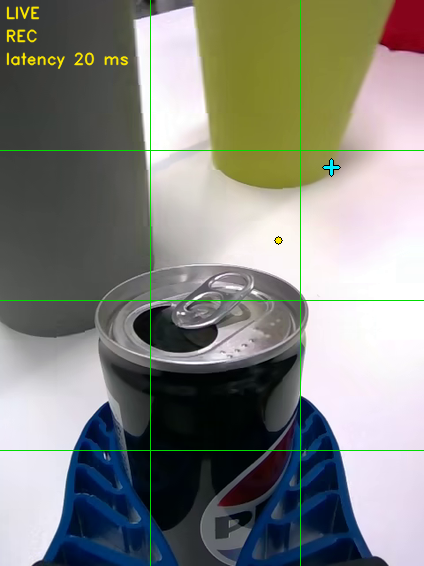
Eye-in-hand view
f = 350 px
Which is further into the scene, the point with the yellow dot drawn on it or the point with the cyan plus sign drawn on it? The point with the cyan plus sign drawn on it is more distant.
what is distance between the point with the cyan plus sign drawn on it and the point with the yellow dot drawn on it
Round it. About 15 cm apart.
